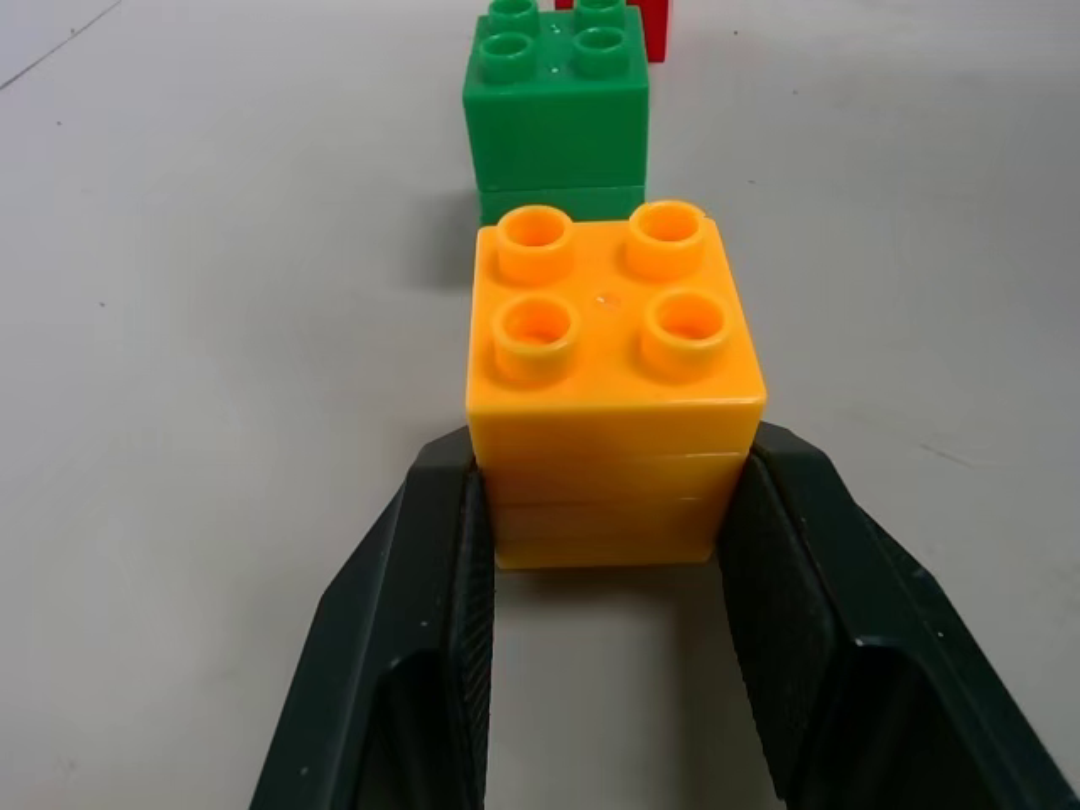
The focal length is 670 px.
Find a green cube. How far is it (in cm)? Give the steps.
Location: (559, 102)
Edges: (464, 96), (647, 96)
Span in the image = 647 - 464 = 183 px
Actual span ~ 2.7 cm
Depth = focal length * actual span / span in the image = 670 * 2.7 / 183 = 9.9 cm
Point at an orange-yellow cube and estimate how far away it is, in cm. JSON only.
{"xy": [610, 378], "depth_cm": 7.2}
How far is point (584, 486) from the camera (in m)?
0.08
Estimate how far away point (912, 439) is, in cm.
8.8
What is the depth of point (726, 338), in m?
0.07
